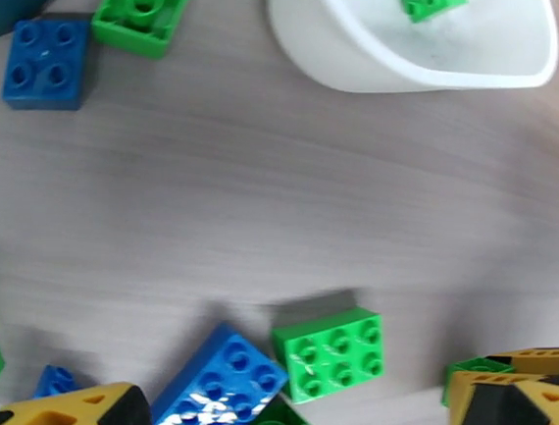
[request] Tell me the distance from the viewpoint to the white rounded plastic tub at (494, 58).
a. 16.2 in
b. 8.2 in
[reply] b
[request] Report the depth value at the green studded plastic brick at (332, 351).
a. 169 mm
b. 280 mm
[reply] a
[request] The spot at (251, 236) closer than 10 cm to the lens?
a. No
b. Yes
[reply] a
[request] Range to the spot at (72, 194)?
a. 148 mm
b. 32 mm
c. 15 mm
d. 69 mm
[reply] a
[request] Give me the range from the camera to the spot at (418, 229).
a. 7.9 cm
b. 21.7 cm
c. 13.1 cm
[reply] b
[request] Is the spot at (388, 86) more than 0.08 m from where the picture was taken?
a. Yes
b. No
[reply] a
